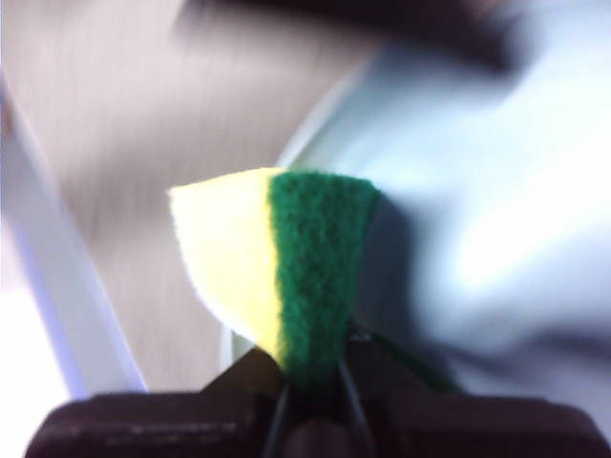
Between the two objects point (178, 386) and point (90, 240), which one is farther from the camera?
point (90, 240)

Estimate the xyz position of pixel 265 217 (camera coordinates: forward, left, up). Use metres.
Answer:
(0.086, 0.009, 0.002)

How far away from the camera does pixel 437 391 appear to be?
0.636 feet

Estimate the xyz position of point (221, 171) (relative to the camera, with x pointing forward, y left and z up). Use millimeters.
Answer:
(320, 68, 42)

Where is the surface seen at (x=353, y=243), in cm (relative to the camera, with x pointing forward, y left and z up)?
(9.0, -0.9, -0.3)

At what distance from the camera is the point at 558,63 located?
0.625 ft

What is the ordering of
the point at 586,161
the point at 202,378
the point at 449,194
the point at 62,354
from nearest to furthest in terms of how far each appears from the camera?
the point at 586,161, the point at 449,194, the point at 202,378, the point at 62,354

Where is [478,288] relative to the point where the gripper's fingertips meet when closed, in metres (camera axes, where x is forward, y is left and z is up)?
(0.059, -0.074, -0.001)

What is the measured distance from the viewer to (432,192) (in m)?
0.210

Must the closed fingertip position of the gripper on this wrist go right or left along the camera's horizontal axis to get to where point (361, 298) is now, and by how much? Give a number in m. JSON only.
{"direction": "right", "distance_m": 0.025}

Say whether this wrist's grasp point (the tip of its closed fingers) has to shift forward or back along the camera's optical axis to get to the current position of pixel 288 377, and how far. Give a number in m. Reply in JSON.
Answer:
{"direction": "back", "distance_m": 0.047}

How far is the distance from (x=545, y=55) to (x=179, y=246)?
0.253 m

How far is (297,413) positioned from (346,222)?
0.042m

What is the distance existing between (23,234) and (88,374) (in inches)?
5.17

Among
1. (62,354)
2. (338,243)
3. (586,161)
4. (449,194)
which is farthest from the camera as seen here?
(62,354)

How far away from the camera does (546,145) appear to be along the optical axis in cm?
18.9

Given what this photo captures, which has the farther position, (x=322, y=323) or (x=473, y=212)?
(x=473, y=212)

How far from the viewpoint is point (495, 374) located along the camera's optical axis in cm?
18.7

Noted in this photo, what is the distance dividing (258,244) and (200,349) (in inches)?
8.70

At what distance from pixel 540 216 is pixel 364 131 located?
9.8 centimetres

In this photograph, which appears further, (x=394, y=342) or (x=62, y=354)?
(x=62, y=354)

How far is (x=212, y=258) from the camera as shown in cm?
11.1

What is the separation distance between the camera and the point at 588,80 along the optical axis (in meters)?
0.185

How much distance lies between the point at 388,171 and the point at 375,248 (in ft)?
0.133

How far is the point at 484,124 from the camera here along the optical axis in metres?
0.203

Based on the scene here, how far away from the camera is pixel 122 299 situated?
1.023 feet

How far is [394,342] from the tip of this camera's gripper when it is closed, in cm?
9.1
